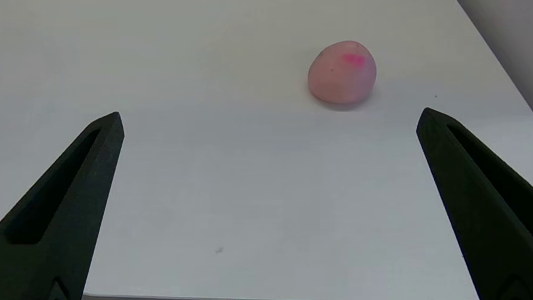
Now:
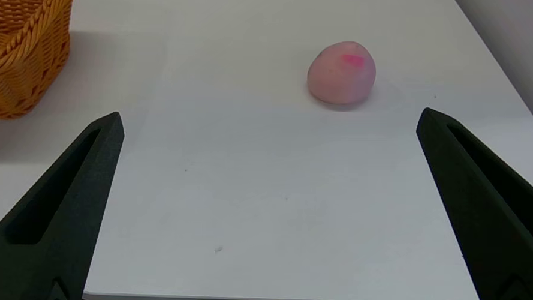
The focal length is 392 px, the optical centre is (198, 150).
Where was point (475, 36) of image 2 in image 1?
[476, 35]
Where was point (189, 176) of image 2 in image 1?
[188, 176]
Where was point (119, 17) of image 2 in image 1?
[118, 16]
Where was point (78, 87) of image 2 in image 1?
[77, 88]
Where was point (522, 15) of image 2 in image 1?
[523, 14]
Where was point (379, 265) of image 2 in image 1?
[379, 266]
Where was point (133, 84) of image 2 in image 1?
[133, 85]
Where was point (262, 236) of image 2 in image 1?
[262, 236]
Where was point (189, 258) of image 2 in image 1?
[188, 260]
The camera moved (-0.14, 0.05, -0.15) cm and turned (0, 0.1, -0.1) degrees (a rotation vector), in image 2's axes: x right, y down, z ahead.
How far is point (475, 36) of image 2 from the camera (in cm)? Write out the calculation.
In image 1: (476, 35)
Lens distortion: too large to triangulate
Estimated depth ≈ 43.1 cm
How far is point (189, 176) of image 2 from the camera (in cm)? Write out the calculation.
In image 1: (188, 176)
Lens distortion: small
Without the rotation = (188, 176) rotated by (0, -0.1, 0.1) degrees = (187, 176)
Parallax in x = 187 - 189 = -2 px, too small to triangulate
Estimated depth ≈ 28.4 cm
